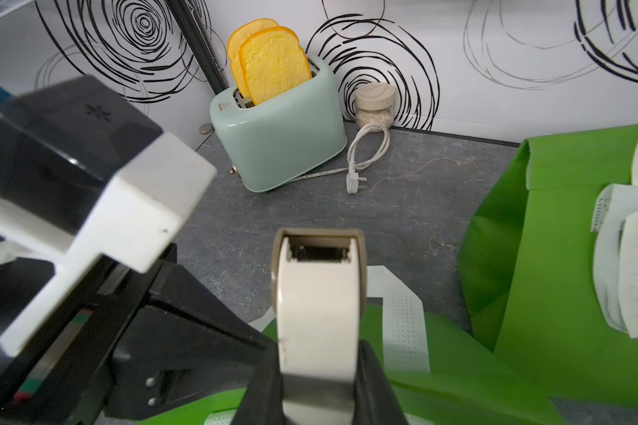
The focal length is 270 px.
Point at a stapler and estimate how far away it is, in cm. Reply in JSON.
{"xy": [318, 293], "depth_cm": 7.1}
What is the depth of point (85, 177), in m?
0.066
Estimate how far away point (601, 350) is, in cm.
21.7
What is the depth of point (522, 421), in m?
0.116
